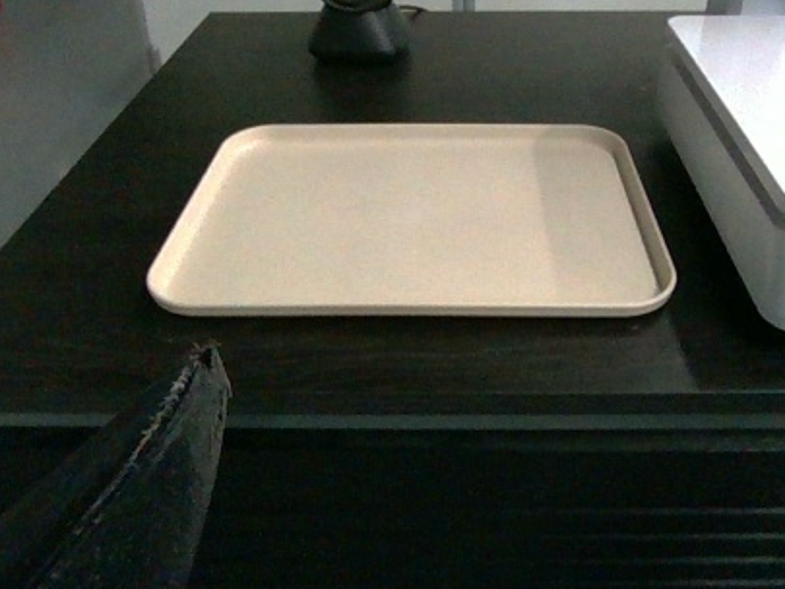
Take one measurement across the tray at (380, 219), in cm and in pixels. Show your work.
Real span ≈ 30.1 cm
Endpoints: (179, 219), (654, 219)
Apparent span = 654 - 179 = 475 px
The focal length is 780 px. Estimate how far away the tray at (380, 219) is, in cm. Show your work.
Depth = focal length · real span / apparent span = 780 · 30.1 / 475 = 49.4 cm
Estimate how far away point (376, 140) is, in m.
0.608
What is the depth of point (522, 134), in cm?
60.2
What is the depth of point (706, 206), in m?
0.487
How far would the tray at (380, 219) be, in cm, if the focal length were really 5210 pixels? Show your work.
Depth = focal length · real span / apparent span = 5210 · 30.1 / 475 = 330.1 cm
